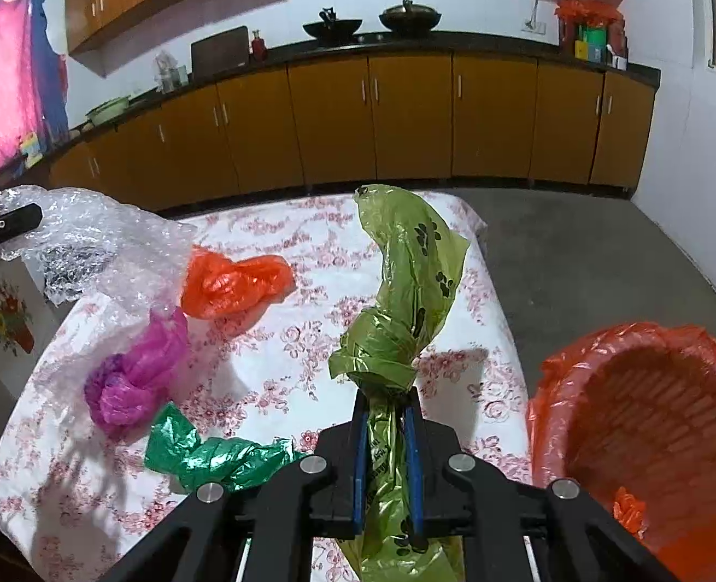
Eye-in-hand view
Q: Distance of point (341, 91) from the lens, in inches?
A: 54.0 in
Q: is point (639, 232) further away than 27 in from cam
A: yes
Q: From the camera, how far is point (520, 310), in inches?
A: 37.6 in
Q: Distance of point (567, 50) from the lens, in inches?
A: 52.2 in
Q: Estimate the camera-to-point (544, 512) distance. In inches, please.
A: 2.2 in
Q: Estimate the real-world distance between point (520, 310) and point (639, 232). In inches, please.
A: 39.5 in
